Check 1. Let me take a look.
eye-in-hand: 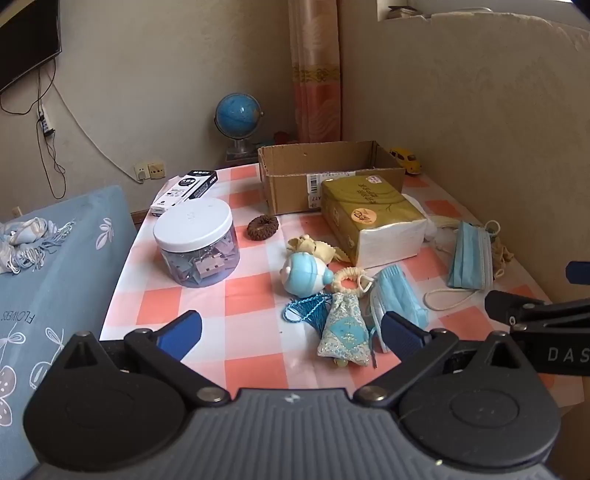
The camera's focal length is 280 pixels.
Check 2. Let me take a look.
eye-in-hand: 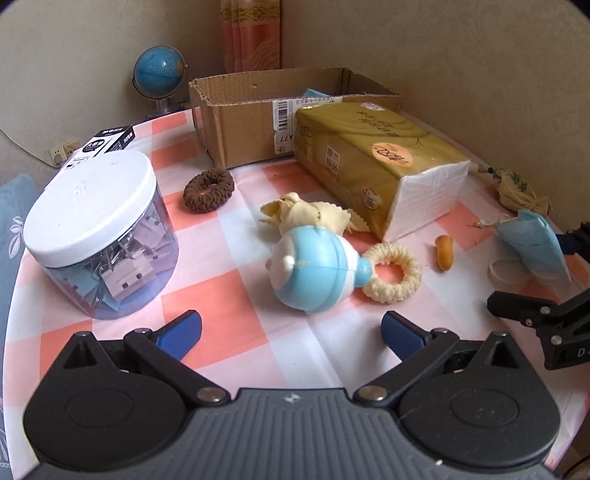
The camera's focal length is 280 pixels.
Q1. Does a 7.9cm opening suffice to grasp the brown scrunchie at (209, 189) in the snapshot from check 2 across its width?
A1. Yep.

